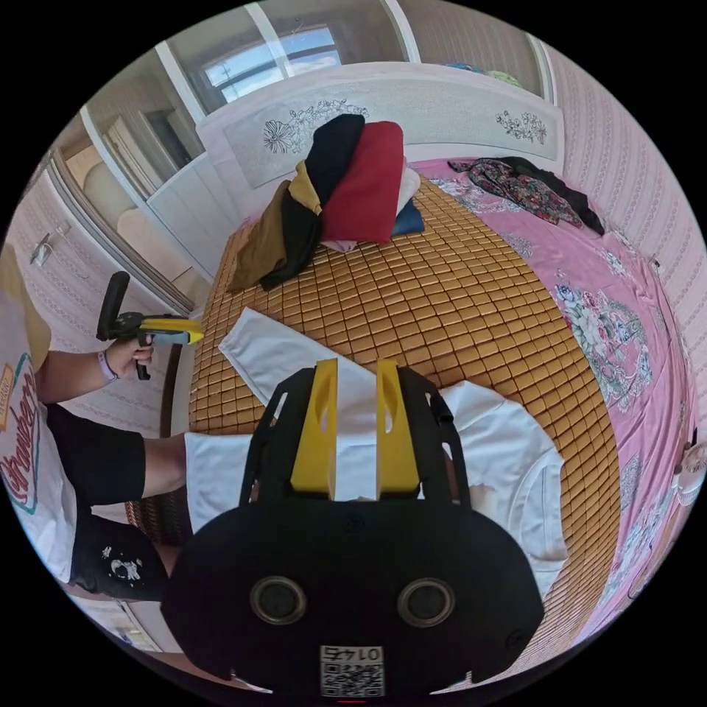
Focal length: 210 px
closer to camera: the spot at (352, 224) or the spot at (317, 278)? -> The spot at (352, 224).
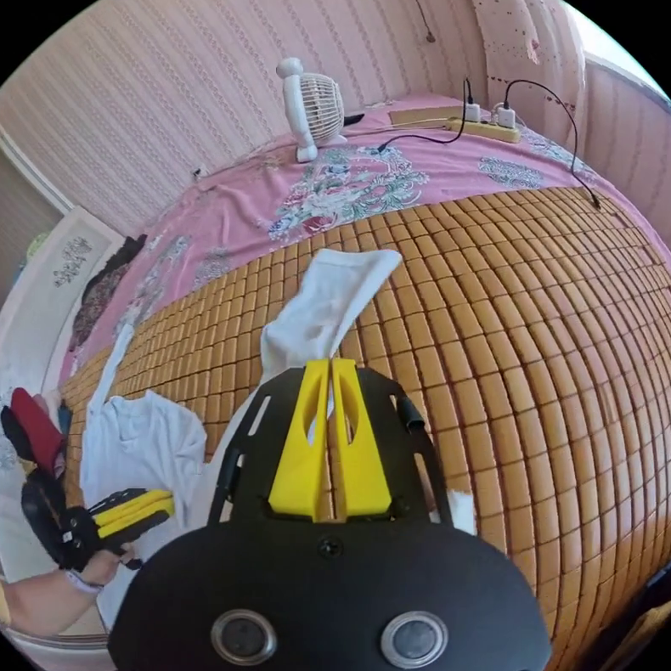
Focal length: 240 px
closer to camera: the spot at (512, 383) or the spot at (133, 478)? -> The spot at (512, 383).
